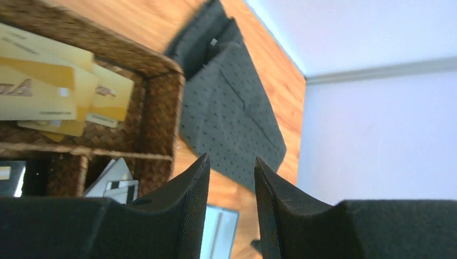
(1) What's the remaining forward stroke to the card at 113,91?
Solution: 12.9 centimeters.
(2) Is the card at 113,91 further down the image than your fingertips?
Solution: No.
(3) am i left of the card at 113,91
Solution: No.
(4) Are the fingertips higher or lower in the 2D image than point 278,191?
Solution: Higher.
